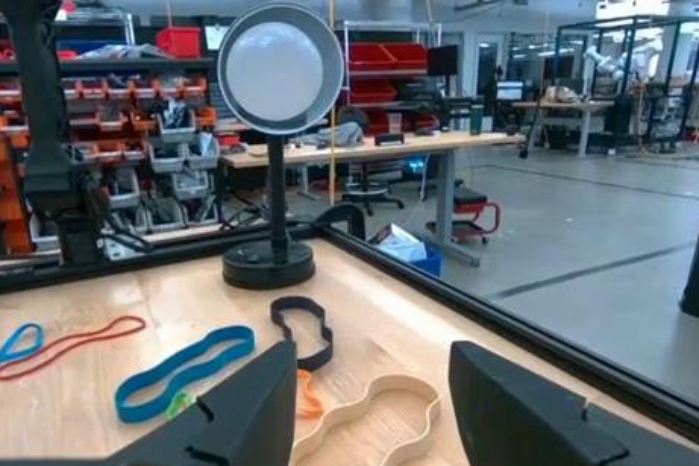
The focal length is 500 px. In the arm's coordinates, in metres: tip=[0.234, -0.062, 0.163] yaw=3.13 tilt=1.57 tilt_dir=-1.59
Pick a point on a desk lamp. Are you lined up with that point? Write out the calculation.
Desk lamp: at (282, 61)
Where the gripper would land if it went straight down: below the image
Gap right in the image ~ -0.045 m
Gap up in the image ~ 0.421 m
Image right, in the arm's axes = (cos(yaw), sin(yaw)) = (cos(3.13), sin(3.13)) = (-1.000, 0.012)
Image up, in the arm's axes = (-sin(yaw), cos(yaw)) = (-0.012, -1.000)
Move = gap right * image right + gap up * image up = -0.045 * (-1.000, 0.012) + 0.421 * (-0.012, -1.000) = (0.040, -0.422) m
New position = tip + move = (0.234, -0.062) + (0.040, -0.422) = (0.274, -0.484) m
Distance to move = sqrt(0.040**2 + (-0.422)**2) = 0.424 m
Lined up (within 0.02 m)? 0.424 >= 0.02, so no
